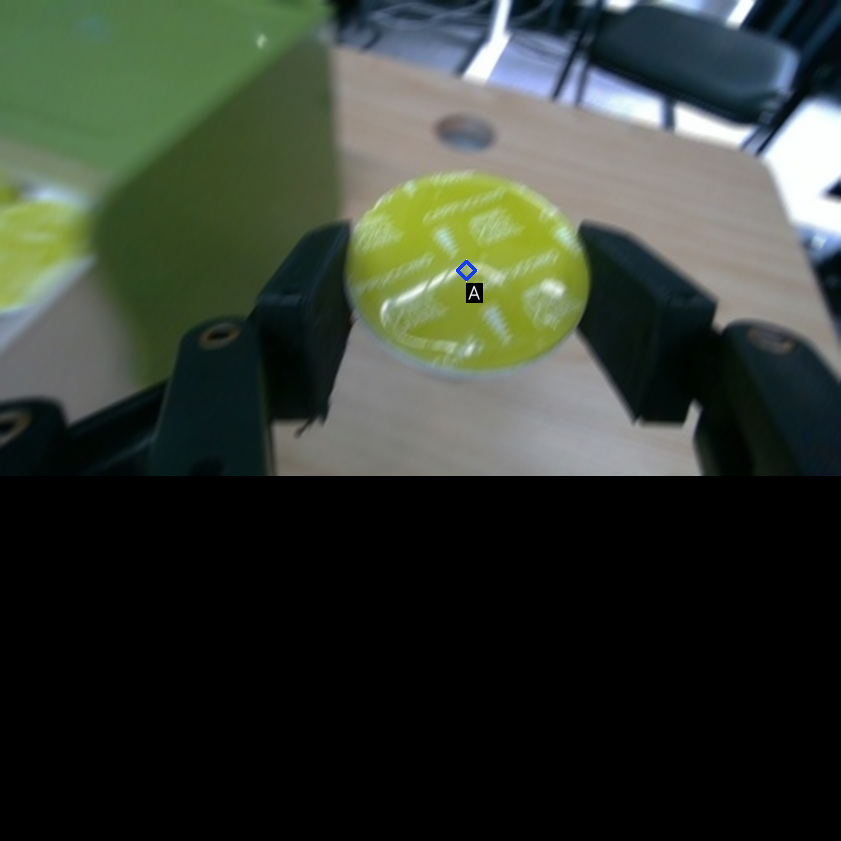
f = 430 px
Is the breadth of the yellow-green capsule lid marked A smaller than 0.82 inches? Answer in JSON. {"estimate": false}
